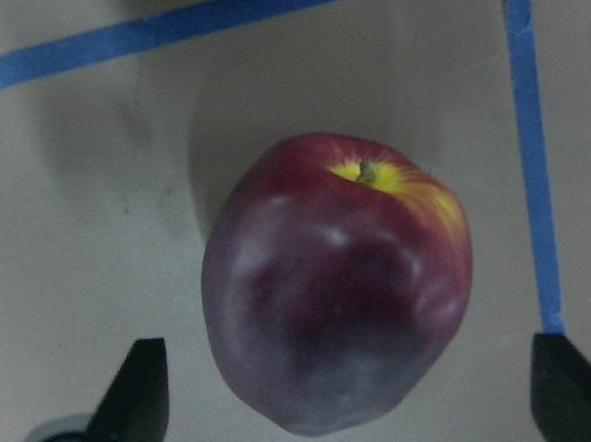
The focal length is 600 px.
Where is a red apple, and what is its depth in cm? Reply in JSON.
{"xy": [337, 273], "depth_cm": 14.7}
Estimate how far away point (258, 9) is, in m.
0.19
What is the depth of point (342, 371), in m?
0.15
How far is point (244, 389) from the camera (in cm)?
16.6
